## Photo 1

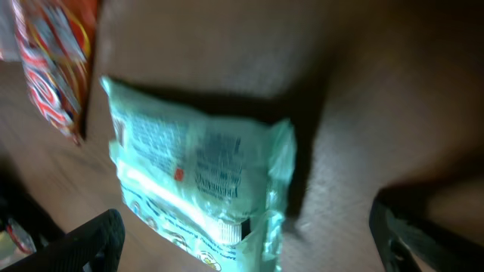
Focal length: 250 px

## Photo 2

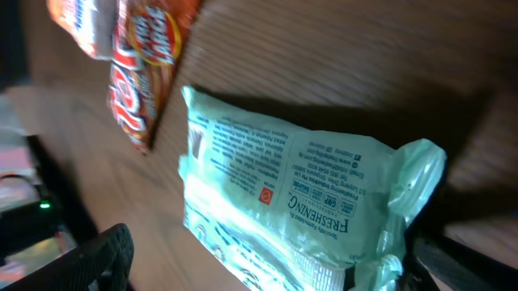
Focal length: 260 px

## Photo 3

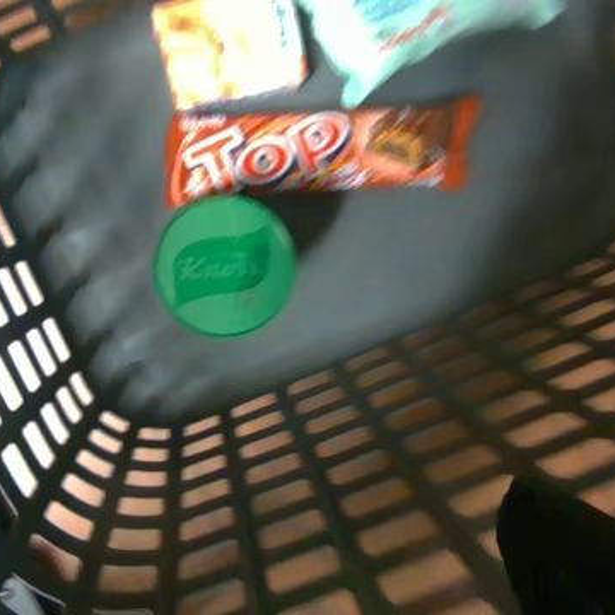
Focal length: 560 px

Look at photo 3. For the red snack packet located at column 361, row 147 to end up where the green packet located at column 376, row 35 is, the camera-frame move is 0.3 cm right, 5.2 cm up and 2.4 cm back.
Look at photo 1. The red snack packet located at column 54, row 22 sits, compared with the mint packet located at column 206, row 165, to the left in the photo.
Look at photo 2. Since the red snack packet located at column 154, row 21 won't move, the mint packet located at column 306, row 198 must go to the left in the image to meet it.
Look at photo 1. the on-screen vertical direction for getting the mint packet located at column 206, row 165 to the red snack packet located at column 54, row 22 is up
